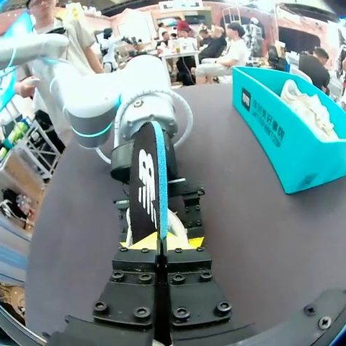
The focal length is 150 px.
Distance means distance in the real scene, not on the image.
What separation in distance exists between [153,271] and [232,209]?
0.695 ft

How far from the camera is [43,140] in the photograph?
4.758 feet

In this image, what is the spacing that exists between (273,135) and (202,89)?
0.432 metres

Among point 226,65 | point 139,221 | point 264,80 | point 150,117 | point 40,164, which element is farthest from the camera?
point 226,65

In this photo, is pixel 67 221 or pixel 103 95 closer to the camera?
pixel 103 95

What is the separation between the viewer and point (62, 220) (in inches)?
11.30

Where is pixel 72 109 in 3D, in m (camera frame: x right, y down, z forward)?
(-0.175, -0.115, 0.208)

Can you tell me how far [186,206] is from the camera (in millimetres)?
197

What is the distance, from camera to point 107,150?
415 millimetres

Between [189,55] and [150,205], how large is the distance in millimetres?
2559

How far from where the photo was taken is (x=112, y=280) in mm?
59

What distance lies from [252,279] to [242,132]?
0.343 meters

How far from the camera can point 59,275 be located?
19.8 centimetres

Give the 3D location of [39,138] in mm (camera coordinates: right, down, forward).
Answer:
(-1722, -471, 1378)

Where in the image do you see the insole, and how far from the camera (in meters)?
(148, 181), 0.115 meters

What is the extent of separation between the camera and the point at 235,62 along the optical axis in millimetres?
1385

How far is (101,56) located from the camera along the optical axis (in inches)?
78.01

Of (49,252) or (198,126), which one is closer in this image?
(49,252)
